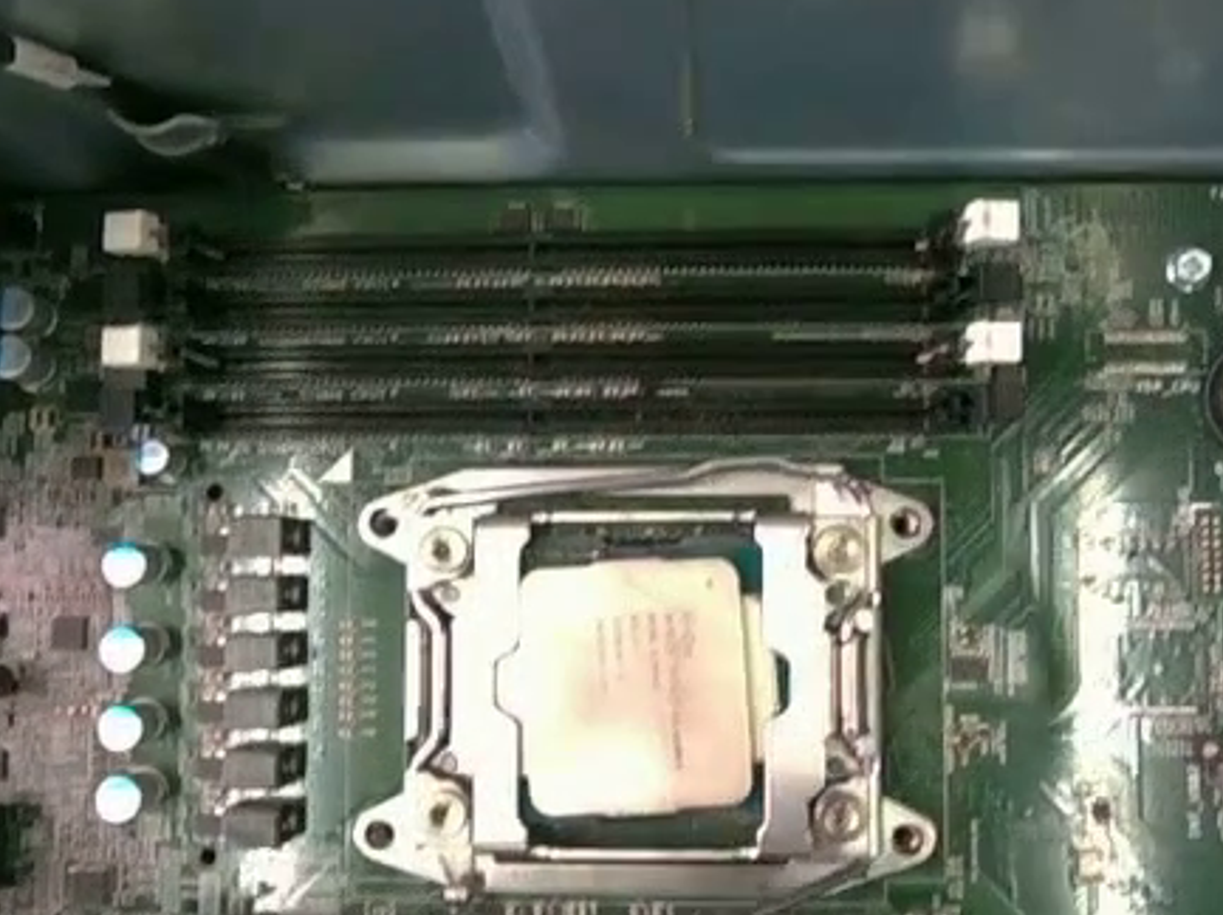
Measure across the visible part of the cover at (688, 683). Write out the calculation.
Actual span: about 8.3 cm
Edges: (402, 683), (877, 683)
Span in the image = 877 - 402 = 475 px
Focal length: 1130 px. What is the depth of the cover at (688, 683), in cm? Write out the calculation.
Depth = focal length * actual span / span in the image = 1130 * 8.3 / 475 = 19.7 cm
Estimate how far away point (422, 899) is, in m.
0.199
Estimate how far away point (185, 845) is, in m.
0.202
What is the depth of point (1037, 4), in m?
0.149
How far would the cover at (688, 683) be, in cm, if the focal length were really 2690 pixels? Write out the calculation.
Depth = focal length * actual span / span in the image = 2690 * 8.3 / 475 = 47.0 cm
